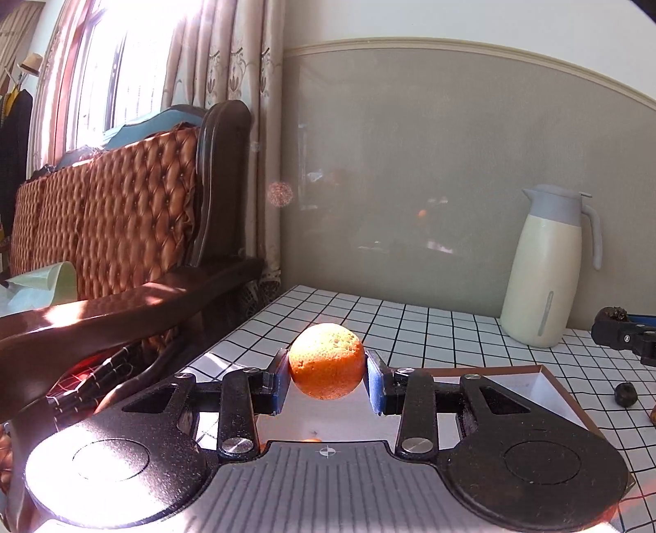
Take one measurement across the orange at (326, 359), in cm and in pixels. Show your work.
Physical span ≈ 3.5 cm
Endpoints: (321, 324), (333, 398)
Span in pixels = √((333 − 321)² + (398 − 324)²) = 75 px
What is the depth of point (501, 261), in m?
0.543
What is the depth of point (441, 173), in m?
0.541
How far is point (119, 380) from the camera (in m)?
0.453
